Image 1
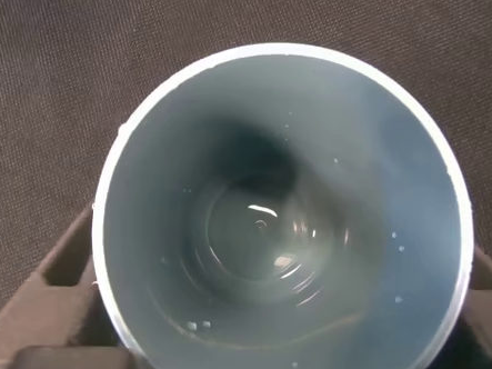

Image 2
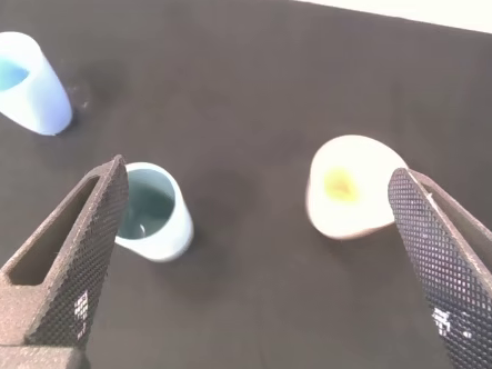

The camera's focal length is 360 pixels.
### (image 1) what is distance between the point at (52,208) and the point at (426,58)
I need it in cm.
Around 19.6 cm, point to point.

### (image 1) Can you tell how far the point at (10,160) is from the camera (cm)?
It's 17.1 cm away.

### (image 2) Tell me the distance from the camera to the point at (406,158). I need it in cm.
43.5 cm.

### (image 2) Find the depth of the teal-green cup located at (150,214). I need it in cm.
The depth is 39.7 cm.

